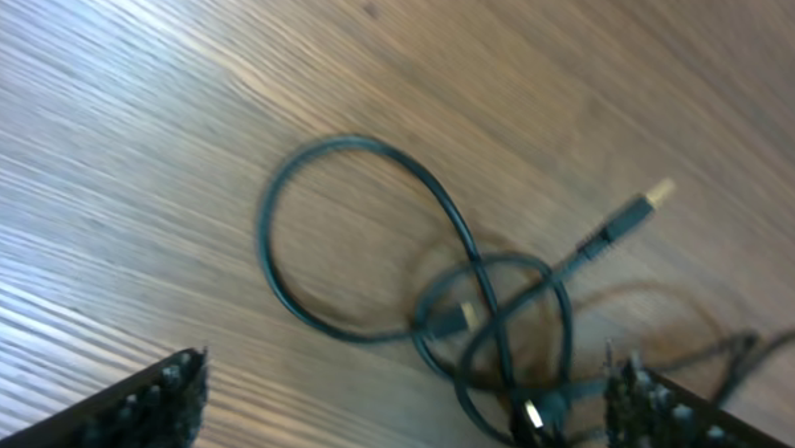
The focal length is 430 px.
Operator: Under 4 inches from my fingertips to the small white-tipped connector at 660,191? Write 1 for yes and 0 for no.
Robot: 0
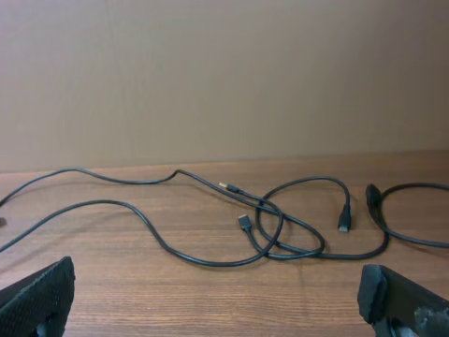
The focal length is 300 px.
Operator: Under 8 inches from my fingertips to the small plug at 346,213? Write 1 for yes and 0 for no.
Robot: 0
